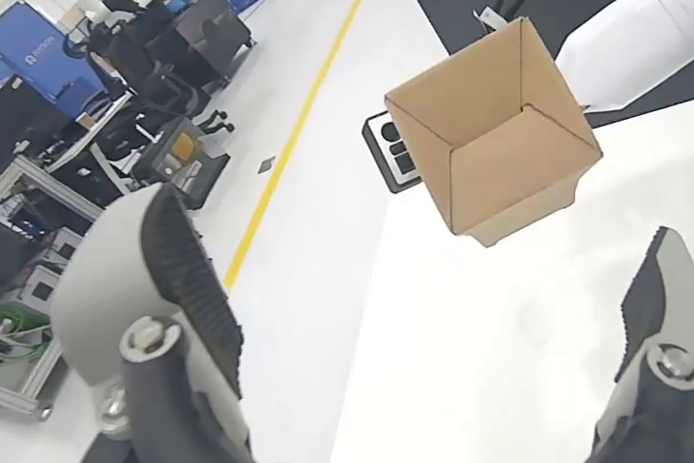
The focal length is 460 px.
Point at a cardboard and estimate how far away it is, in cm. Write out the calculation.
Location: (501, 143)
Edges: (422, 178), (571, 96)
Span in the image = √((571 − 422)² + (178 − 96)²) = 170 px
Real span ≈ 8.3 cm
Depth = focal length × real span ÷ span in the image = 460 × 8.3 ÷ 170 = 22.5 cm
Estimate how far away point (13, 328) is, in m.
2.479
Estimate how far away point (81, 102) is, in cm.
502.6
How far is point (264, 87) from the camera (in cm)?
378.0
